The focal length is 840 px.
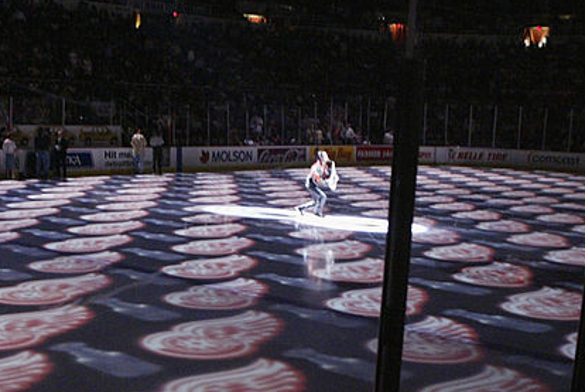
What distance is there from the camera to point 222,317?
6827 mm

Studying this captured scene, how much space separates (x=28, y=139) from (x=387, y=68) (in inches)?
782

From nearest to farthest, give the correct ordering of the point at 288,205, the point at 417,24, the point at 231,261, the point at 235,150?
the point at 417,24 < the point at 231,261 < the point at 288,205 < the point at 235,150

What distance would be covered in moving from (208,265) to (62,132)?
11738 millimetres

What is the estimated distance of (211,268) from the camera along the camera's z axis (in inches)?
359

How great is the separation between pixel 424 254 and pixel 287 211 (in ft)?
15.6

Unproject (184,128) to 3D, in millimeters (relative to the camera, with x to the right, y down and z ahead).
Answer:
(-3037, -1864, 23395)

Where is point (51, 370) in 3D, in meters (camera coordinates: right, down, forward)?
(-1.55, 1.11, 5.19)

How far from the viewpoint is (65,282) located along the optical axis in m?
8.05

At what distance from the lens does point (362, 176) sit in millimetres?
24485

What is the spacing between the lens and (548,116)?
519cm

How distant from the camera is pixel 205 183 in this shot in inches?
799

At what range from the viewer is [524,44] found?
3275 mm

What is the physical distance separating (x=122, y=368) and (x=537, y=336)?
3352 millimetres

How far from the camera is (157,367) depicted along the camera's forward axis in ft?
17.6

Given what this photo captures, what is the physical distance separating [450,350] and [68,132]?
17.1 m

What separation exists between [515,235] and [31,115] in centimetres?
1263

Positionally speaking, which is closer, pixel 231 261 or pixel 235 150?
pixel 231 261

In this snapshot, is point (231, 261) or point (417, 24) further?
point (231, 261)

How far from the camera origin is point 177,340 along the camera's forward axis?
238 inches

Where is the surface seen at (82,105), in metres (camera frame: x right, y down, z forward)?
(-5.39, -2.30, 21.32)

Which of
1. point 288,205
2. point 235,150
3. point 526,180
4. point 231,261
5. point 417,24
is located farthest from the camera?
point 235,150
